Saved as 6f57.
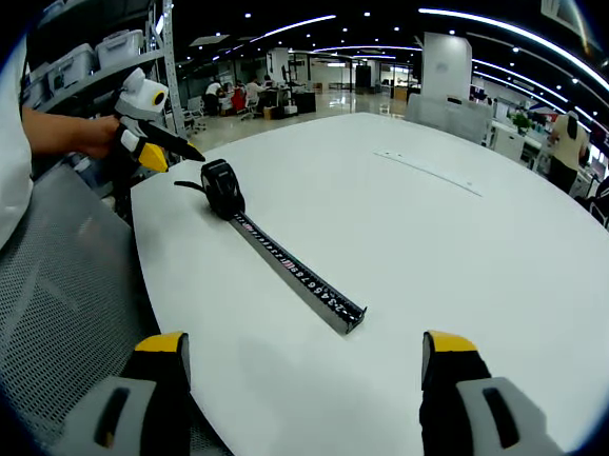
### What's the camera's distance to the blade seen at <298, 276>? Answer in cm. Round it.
23 centimetres.

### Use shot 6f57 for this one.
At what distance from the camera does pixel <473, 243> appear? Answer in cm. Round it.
It's about 27 centimetres away.

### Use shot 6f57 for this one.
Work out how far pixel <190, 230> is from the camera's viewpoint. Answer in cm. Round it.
About 33 centimetres.

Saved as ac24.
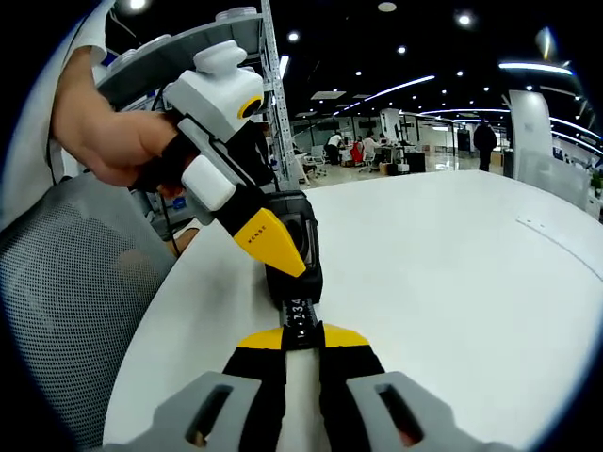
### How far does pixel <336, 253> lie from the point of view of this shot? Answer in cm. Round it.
22 centimetres or so.

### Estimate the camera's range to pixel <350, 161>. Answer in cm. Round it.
I'd say 493 centimetres.

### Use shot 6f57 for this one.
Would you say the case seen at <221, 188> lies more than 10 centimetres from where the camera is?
yep

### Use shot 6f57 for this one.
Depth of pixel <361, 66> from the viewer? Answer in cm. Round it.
I'd say 484 centimetres.

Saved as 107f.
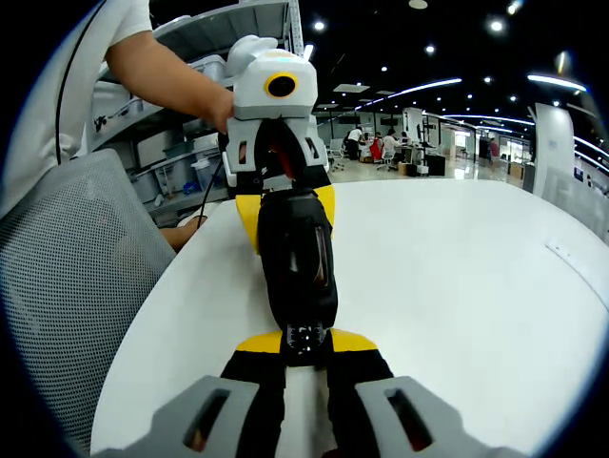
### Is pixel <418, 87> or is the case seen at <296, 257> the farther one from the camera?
Pixel <418, 87> is the more distant one.

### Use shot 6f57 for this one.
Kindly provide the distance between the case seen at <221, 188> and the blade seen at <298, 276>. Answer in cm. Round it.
My estimate is 18 centimetres.

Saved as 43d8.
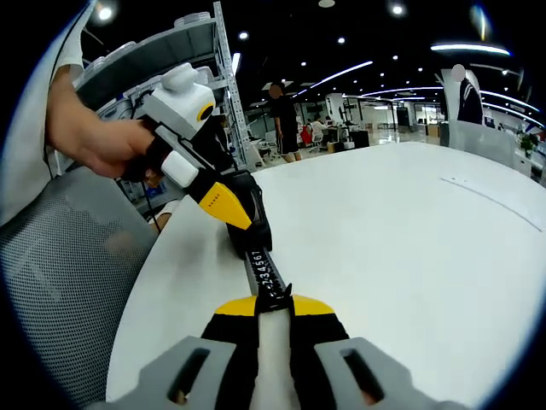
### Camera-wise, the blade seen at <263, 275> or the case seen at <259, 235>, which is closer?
The blade is nearer.

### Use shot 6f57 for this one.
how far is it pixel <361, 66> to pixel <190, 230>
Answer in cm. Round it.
Estimated: 659 centimetres.

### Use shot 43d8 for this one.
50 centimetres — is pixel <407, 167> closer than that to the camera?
yep

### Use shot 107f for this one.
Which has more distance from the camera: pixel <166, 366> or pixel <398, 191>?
That's pixel <398, 191>.

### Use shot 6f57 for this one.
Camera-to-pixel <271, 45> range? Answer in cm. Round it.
Roughly 455 centimetres from the viewpoint.

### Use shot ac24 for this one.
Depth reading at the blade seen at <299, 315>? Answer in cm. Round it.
13 centimetres from the camera.

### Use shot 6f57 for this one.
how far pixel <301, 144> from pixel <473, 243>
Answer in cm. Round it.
approx 51 centimetres

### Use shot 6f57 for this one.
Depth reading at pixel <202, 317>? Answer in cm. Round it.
I'd say 21 centimetres.

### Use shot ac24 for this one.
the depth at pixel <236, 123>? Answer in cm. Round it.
That's 15 centimetres.

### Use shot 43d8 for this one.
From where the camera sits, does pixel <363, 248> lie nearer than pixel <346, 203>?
yep

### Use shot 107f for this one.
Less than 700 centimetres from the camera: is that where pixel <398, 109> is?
yep

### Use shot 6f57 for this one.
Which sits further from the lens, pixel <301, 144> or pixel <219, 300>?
Pixel <301, 144> is more distant.

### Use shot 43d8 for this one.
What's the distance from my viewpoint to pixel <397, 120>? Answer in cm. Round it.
Approximately 451 centimetres.

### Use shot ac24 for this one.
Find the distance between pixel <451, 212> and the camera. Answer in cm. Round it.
About 27 centimetres from the camera.

